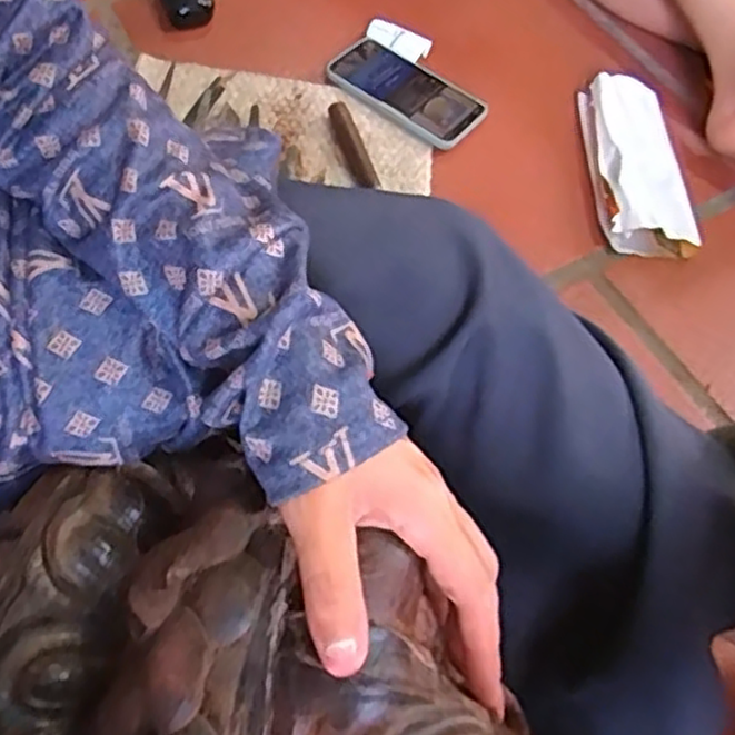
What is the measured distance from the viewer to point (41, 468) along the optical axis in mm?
353

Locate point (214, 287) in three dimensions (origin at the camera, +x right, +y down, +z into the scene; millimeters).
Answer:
(-64, -34, 312)

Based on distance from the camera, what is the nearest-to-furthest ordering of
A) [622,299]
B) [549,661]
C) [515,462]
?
1. [515,462]
2. [549,661]
3. [622,299]

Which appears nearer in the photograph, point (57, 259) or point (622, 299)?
point (57, 259)

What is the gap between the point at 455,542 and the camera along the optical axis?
1.018ft

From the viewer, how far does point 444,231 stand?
41.5 cm

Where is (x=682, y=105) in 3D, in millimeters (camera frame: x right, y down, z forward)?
(323, -279, 827)

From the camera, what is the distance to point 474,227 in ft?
1.40

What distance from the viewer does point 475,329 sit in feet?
1.30

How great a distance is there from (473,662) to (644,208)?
513 millimetres

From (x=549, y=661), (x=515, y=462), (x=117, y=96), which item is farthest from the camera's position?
(x=549, y=661)

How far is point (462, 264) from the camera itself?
0.41 meters

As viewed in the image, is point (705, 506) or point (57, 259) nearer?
point (57, 259)

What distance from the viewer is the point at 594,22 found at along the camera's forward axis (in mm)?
866

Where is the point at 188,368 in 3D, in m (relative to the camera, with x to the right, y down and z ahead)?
(-0.082, -0.001, 0.346)

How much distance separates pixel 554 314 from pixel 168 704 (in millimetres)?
269

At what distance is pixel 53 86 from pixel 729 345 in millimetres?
588

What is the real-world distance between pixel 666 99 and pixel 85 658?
30.32 inches

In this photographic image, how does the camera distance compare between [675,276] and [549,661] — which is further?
[675,276]

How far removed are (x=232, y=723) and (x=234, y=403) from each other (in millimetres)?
113

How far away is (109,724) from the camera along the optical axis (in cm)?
28.2

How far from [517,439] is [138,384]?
19.8cm

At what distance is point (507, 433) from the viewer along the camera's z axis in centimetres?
42.2
